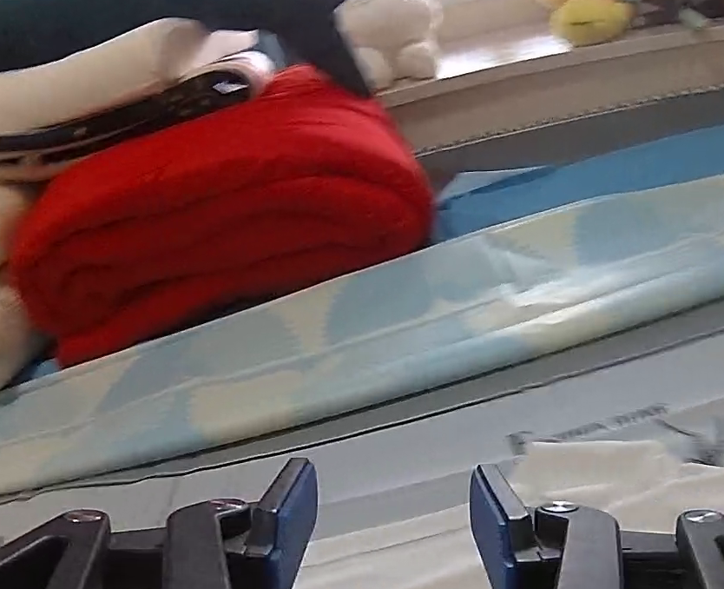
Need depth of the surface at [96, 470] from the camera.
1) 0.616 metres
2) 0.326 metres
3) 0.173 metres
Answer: 1)
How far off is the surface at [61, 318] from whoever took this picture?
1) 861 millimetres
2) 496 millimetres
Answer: 1)
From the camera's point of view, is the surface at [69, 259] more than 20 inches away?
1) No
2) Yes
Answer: 2)
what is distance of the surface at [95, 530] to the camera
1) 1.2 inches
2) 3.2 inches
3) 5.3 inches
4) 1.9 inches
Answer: 2)
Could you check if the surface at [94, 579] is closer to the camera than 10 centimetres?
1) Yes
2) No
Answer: 1)
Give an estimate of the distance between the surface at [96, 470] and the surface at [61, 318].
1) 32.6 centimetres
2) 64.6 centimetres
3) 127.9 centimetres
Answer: 1)
